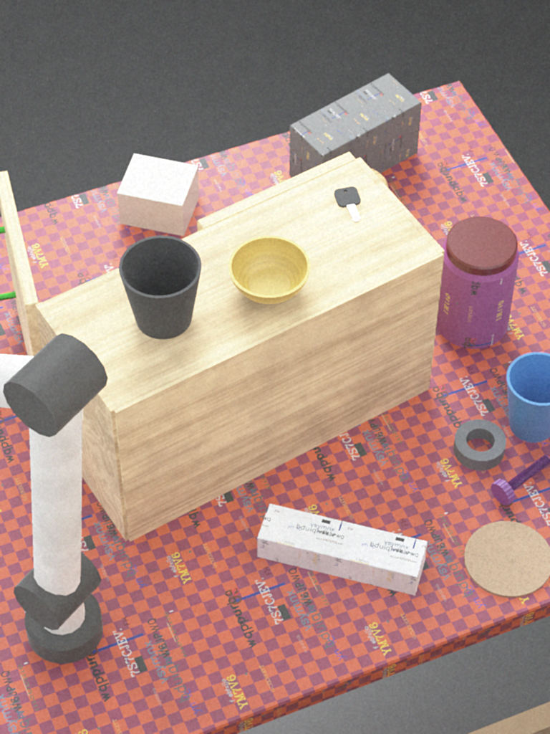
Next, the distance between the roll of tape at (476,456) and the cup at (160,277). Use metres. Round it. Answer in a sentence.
Taking depth into account, the roll of tape at (476,456) and the cup at (160,277) are 0.4 m apart.
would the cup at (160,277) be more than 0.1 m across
No
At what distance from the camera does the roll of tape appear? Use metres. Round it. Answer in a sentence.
The distance from the camera to the roll of tape is 2.1 m.
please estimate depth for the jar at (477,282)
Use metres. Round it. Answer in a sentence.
The distance between the camera and the jar at (477,282) comes out to 2.1 m.
